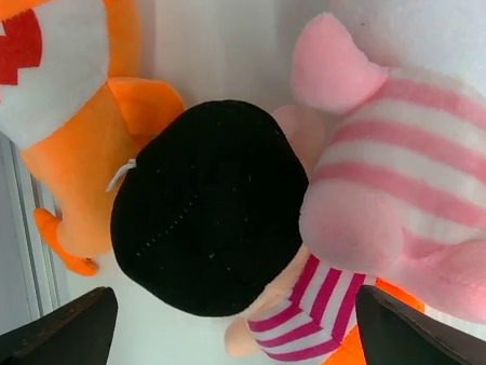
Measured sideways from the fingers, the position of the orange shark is 9 cm left.
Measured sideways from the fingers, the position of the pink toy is 9 cm right.
